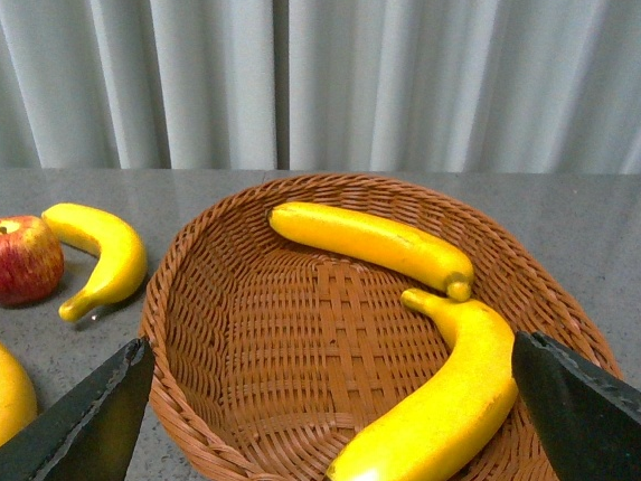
To close the horizontal gap between the table banana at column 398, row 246 and the gripper by moving only the table banana, should it be shifted right or left?
Left.
Taking the table banana as zero, is the gripper's sideways error toward the camera's left or right?
Left.
